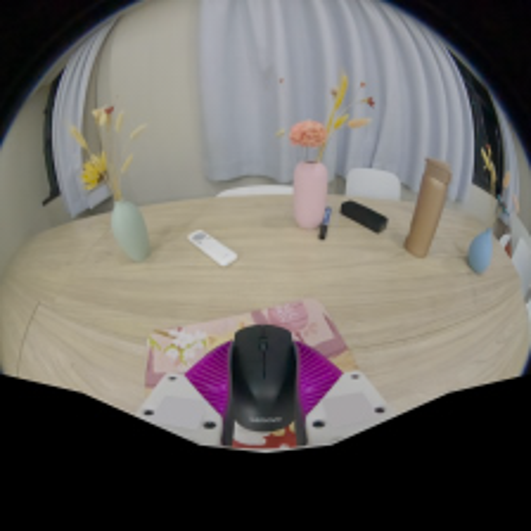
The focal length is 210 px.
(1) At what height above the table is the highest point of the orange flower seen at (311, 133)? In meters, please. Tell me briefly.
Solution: It reaches 0.231m.
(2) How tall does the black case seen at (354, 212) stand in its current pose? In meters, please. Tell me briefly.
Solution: Its top is 0.033m up.
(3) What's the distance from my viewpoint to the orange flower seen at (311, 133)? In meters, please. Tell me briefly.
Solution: Around 0.284m.
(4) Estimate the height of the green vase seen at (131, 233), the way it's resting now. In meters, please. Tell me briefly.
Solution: It's 0.130m tall.
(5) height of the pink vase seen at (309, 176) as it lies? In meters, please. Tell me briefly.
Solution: It's 0.142m tall.
